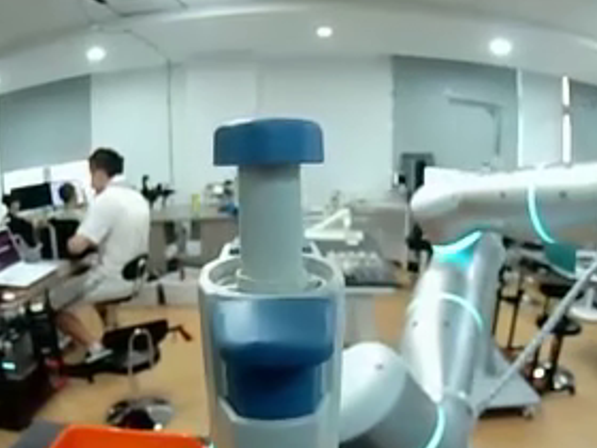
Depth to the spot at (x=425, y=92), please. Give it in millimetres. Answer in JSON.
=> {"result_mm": 5273}
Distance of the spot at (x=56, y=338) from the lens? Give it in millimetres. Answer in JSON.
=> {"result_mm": 2420}
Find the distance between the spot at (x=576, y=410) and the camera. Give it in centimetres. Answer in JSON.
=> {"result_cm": 204.3}
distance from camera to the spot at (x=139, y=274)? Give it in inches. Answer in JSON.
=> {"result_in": 104.3}
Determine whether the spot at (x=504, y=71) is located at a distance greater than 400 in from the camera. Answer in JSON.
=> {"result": false}
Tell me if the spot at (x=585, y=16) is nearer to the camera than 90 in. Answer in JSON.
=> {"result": false}
